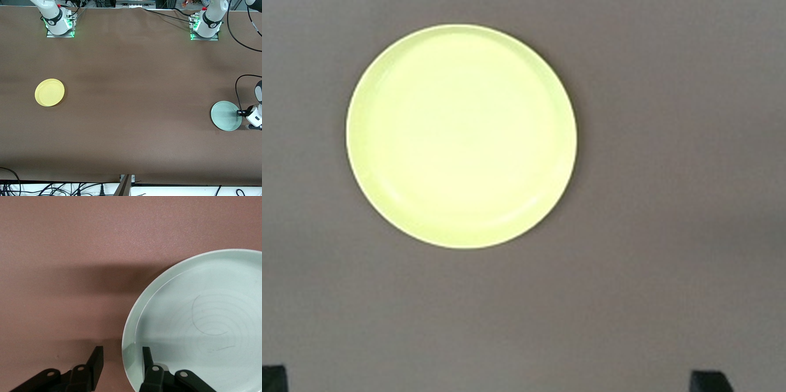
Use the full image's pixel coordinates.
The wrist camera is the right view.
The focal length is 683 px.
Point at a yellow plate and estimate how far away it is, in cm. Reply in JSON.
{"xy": [461, 137], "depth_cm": 56.2}
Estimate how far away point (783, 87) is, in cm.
54.8
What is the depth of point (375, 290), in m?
0.601
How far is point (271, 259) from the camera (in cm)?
59.6
